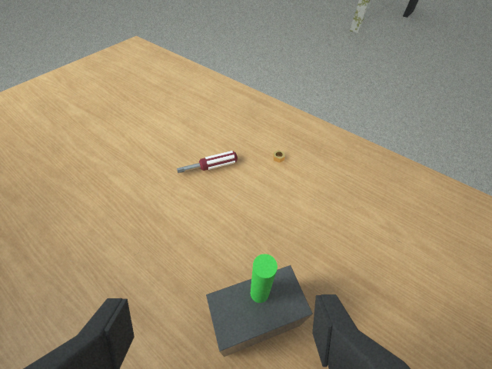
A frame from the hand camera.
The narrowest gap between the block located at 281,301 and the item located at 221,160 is 7.0 in.
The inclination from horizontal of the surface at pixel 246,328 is 0 deg.
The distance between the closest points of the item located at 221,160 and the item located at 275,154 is 2.1 in.
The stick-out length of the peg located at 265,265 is 2.6 in.
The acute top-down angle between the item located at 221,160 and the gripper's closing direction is 18 deg.
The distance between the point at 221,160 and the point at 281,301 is 8.3 in.
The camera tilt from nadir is 37 deg.
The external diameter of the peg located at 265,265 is 0.6 in.
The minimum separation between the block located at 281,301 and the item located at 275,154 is 6.9 in.
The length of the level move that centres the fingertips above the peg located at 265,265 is 1.6 in.
